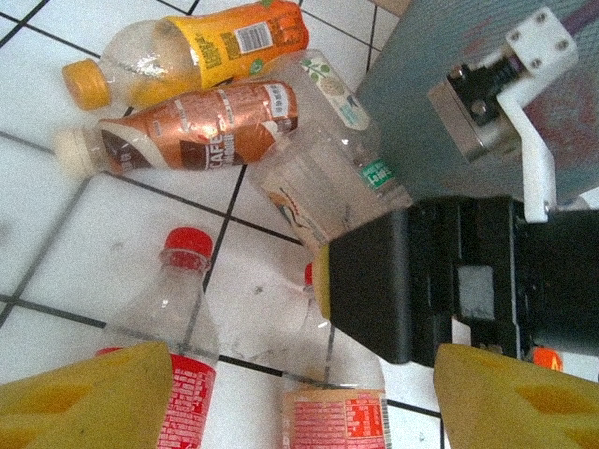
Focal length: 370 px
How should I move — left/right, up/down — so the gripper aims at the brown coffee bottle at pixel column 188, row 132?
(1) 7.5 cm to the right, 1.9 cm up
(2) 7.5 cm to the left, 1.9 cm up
2
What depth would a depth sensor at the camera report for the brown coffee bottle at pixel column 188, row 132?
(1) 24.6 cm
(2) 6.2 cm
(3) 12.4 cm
1
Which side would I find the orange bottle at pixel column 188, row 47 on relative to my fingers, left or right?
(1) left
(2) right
1
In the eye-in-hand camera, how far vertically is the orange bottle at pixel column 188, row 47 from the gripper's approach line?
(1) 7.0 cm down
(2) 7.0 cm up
2
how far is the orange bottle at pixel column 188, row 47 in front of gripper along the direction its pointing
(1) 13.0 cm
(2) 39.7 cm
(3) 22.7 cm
3
